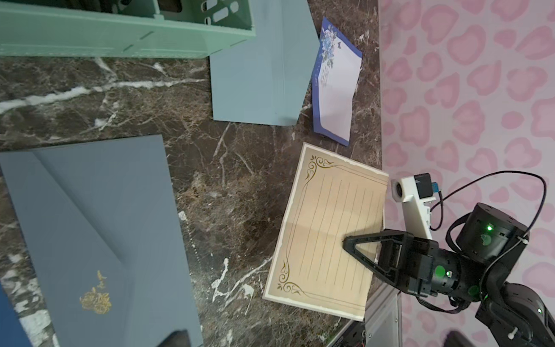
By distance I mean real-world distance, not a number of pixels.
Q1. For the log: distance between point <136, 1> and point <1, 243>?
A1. ~183 millimetres

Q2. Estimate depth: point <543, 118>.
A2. ~479 millimetres

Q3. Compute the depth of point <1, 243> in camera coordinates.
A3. ~226 millimetres

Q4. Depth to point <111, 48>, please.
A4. ~242 millimetres

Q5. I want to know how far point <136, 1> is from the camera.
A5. ~208 millimetres

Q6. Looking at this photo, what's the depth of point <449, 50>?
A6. ~578 millimetres

